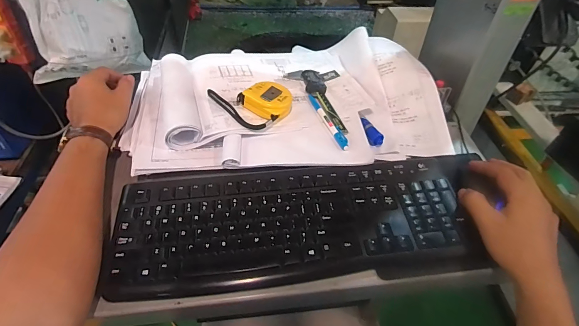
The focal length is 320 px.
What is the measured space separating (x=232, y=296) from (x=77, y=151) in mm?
264

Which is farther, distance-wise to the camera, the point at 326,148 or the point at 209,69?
the point at 209,69

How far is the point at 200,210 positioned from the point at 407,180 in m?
0.281

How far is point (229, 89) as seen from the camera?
53.1 cm

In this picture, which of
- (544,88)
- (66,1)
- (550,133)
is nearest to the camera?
(66,1)

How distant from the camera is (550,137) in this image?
1.022 m

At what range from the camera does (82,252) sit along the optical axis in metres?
0.338

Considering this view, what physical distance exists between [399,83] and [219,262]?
1.426ft

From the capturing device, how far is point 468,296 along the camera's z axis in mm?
1066

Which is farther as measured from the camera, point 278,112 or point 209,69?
point 209,69

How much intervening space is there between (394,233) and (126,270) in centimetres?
31.3

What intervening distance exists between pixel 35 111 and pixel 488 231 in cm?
116.9

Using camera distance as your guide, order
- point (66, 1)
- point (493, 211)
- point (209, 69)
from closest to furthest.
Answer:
point (493, 211) < point (209, 69) < point (66, 1)

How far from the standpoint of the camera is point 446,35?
596 millimetres

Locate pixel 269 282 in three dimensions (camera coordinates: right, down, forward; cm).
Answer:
(-2.3, 13.5, 36.2)

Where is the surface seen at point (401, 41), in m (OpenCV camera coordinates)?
(0.507, -0.548, 1.445)

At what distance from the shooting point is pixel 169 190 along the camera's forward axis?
0.420 metres

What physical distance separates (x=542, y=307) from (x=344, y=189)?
0.237 metres

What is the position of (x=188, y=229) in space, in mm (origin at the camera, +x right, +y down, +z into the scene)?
(-122, 81, 387)

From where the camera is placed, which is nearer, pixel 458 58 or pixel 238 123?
pixel 238 123

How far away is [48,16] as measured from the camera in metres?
0.614

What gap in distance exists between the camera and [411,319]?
1173mm

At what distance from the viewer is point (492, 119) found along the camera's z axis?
52.80 inches
